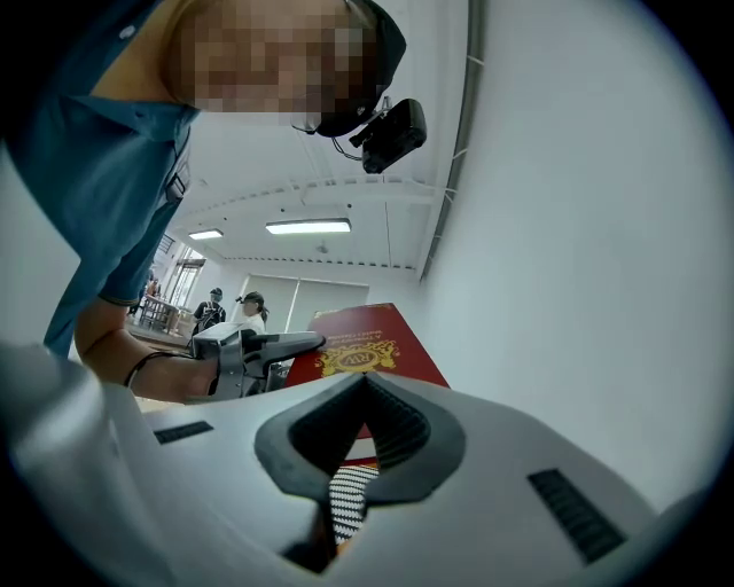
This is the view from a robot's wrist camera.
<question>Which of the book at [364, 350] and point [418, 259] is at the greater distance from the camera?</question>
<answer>Point [418, 259], I'd say.</answer>
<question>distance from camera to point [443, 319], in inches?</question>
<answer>Close to 62.2 in.</answer>
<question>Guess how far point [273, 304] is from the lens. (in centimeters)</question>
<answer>Looks like 364.9 cm.</answer>
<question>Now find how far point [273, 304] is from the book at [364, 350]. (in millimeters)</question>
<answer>I get 4050 mm.</answer>
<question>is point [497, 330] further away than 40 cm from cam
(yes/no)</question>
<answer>yes</answer>
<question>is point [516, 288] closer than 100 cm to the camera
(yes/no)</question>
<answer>yes</answer>
